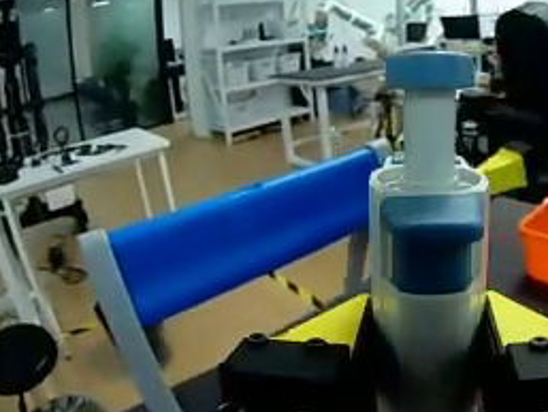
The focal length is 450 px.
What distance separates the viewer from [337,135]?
4.427m

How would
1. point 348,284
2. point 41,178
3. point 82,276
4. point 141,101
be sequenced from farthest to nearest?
point 141,101, point 82,276, point 41,178, point 348,284

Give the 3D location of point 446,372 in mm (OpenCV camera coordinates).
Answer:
(36, 39, 93)

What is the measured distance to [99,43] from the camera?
5333 mm

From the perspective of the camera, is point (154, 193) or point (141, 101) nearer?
point (154, 193)

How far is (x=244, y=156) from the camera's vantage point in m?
4.208

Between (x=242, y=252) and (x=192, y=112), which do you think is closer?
(x=242, y=252)

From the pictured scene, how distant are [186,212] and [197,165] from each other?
383.2 cm

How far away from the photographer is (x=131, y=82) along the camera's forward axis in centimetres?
573.8

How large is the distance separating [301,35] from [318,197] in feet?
16.504

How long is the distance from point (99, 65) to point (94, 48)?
0.225m

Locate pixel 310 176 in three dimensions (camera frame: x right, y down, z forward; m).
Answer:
(0.031, -0.026, 0.388)

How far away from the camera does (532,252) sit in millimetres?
580

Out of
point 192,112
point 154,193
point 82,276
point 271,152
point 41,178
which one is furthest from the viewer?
point 192,112

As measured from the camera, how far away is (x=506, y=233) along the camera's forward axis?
738 mm

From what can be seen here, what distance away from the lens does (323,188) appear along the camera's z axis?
39.3 centimetres

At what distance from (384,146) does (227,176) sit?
3.361 metres

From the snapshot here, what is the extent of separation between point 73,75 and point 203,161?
2500mm

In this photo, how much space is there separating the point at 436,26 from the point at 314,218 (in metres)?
3.301

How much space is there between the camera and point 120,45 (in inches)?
216.81

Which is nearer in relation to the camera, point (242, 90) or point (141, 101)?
point (242, 90)

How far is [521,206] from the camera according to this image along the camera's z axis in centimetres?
82.6

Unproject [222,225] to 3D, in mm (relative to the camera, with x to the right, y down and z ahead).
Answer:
(-40, 15, 350)
